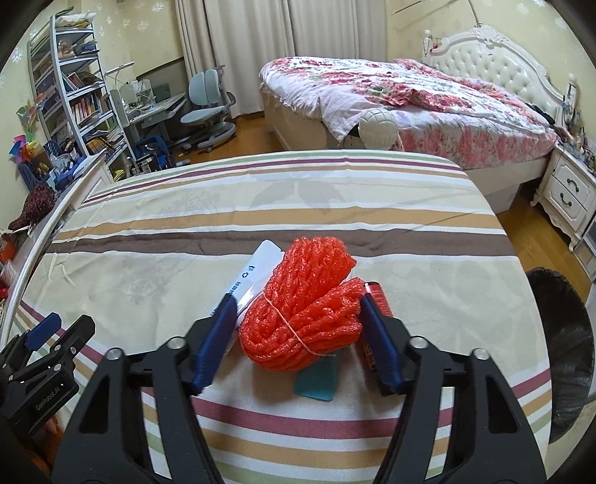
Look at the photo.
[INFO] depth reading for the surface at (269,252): 16 cm.
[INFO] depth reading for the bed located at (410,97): 47 cm.
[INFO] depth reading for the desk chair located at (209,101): 187 cm.
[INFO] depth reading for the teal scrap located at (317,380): 12 cm.
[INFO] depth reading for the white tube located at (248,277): 14 cm.
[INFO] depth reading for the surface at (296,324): 10 cm.
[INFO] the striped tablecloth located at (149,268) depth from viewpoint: 19 cm.
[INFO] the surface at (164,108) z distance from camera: 136 cm.
